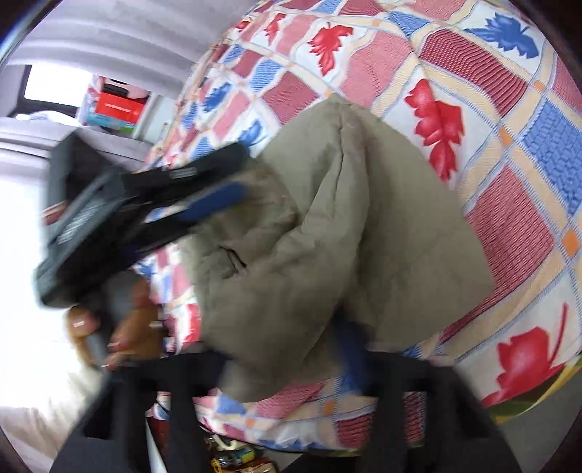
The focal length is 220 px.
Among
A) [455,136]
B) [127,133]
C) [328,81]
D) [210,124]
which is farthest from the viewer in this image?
[127,133]

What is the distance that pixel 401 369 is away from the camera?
64mm

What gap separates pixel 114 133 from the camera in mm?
1001

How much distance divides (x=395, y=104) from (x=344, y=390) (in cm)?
32.2

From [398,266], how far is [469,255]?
0.193 ft

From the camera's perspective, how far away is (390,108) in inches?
8.00

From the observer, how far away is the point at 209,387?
6.9cm

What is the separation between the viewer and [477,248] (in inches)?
4.66

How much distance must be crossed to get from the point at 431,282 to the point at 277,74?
497 millimetres

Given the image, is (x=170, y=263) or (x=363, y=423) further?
(x=170, y=263)

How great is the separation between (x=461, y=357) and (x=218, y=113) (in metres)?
0.694

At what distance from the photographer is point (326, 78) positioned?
292 mm

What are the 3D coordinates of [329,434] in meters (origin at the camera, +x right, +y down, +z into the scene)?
(0.049, 0.203, 0.179)

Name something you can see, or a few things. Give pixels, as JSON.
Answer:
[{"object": "khaki padded jacket", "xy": [327, 233]}]

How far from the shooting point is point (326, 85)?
29.3 centimetres

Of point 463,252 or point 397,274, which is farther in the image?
point 397,274

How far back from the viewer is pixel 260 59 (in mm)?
433

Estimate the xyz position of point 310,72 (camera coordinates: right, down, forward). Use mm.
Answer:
(47, -335, 325)
